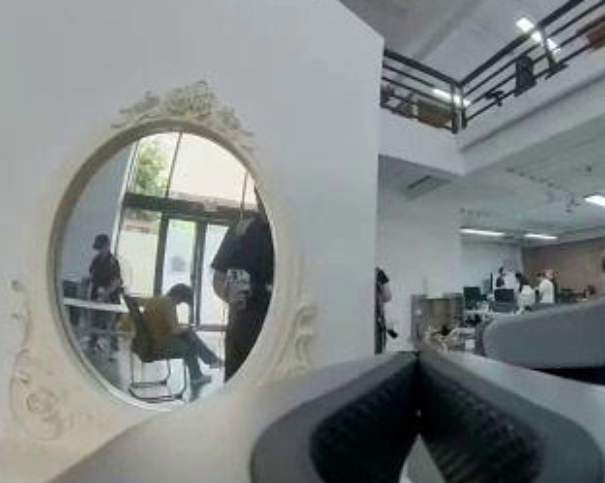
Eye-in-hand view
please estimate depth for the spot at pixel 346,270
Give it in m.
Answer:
0.717 m
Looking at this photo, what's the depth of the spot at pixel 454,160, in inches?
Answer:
109.1 in
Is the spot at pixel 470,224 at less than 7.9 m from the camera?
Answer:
yes
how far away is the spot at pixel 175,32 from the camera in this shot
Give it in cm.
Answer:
64.6 cm
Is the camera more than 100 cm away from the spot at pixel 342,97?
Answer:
no
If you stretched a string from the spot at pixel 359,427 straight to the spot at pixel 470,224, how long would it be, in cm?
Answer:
484.3 cm
